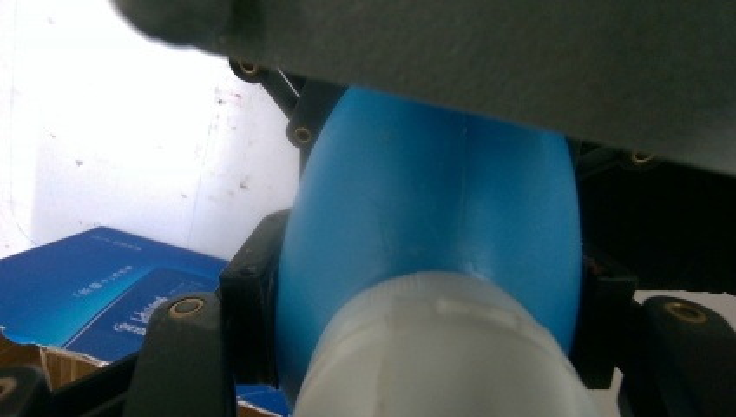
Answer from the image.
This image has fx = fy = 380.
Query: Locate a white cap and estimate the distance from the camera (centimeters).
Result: (443, 346), 5.0 cm
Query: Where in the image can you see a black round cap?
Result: no black round cap visible
